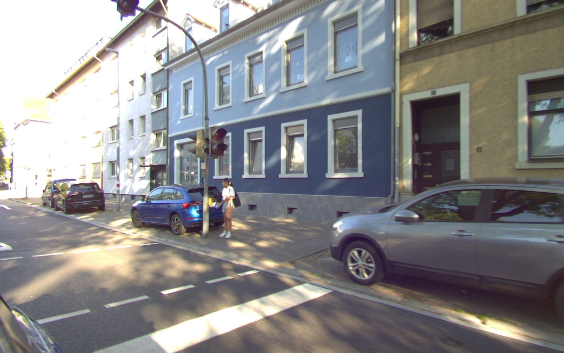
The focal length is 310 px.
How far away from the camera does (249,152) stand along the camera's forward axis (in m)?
13.8

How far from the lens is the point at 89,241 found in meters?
8.65

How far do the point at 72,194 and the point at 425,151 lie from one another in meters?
16.3

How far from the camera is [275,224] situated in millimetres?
10798

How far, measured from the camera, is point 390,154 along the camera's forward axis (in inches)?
362

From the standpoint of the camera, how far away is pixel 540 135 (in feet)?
23.2

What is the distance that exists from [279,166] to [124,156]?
15.9 m

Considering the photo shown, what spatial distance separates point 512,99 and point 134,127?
2157cm

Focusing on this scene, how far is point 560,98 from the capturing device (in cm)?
684

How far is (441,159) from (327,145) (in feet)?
11.7

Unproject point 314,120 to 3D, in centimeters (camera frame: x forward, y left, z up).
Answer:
(1110, -118, 194)

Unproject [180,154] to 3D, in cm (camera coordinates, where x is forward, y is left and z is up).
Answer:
(1786, 586, 121)

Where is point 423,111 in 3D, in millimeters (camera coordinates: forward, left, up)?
(9550, -4351, 1955)

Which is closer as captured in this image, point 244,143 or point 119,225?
point 119,225

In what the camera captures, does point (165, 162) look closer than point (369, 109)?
No

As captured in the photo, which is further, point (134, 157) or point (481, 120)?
point (134, 157)

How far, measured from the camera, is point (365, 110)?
9.77 metres

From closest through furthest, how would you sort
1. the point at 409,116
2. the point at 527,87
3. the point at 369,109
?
the point at 527,87 < the point at 409,116 < the point at 369,109

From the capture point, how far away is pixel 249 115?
44.6 feet

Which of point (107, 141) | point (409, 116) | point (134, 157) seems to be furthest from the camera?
point (107, 141)

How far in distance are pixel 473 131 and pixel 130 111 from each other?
71.8 feet

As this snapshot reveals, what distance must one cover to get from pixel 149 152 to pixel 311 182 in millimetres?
13432

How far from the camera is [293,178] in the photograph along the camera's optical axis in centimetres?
1178
